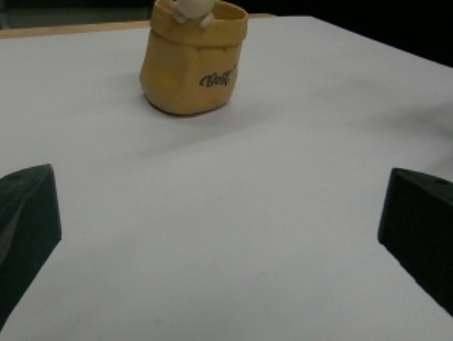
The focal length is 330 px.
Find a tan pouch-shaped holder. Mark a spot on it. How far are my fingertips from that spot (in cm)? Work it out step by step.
Where the fingertips would meet: pixel (214, 182), depth ≈ 11.4 cm
Tan pouch-shaped holder: pixel (191, 59), depth ≈ 24.2 cm
Ahead = object depth − fingertip depth = 24.2 − 11.4 = 12.8 cm
Right of the fingertips ≈ -0.6 cm
Down from the fingertips ≈ -8.3 cm
Distance = √(ahead² + right² + down²) = √(12.8² + (-0.6)² + (-8.3)²) = 15.3 cm
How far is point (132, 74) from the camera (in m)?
0.331
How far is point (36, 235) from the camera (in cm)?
7.7
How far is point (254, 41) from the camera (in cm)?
46.6
